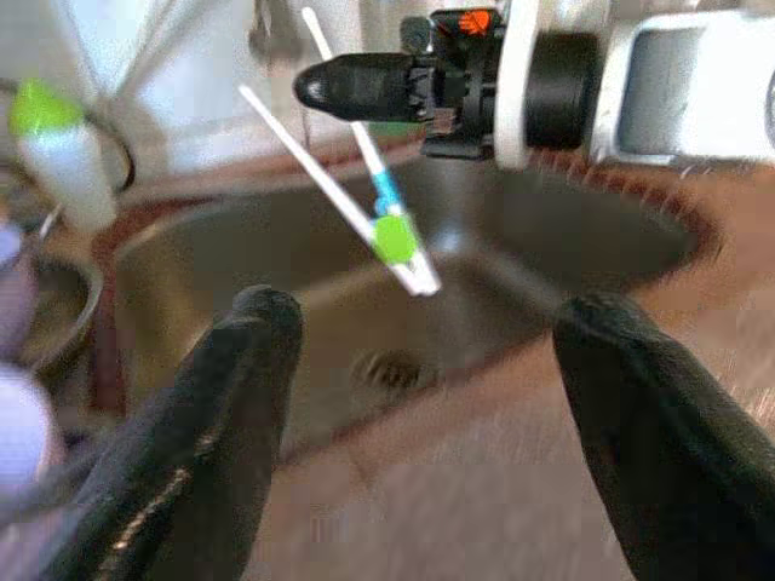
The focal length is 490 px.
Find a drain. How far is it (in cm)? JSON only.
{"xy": [400, 374], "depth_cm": 47.1}
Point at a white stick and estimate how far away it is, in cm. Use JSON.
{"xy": [334, 193], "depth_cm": 50.4}
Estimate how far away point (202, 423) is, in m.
0.060
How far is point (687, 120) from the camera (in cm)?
17.1
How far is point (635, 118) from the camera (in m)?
0.180
